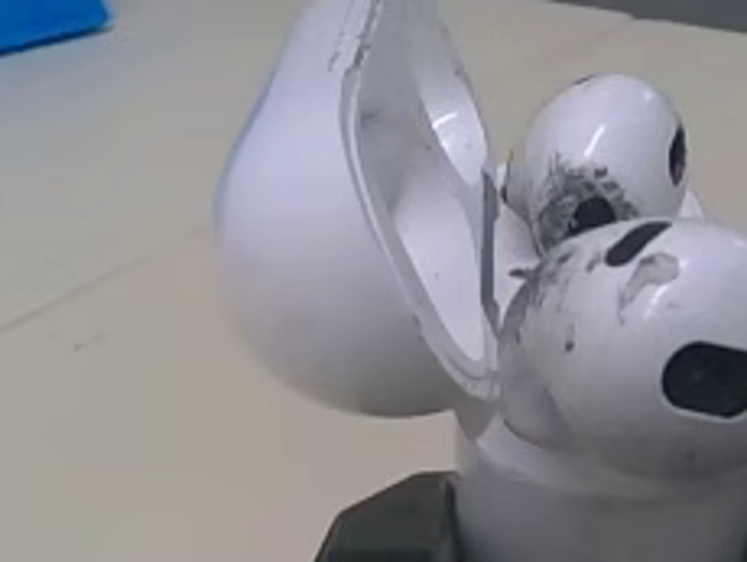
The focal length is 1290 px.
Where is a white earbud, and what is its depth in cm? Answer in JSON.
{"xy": [602, 151], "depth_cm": 9.1}
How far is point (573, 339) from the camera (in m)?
0.07
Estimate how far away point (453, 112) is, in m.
0.10
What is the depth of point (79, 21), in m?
0.58
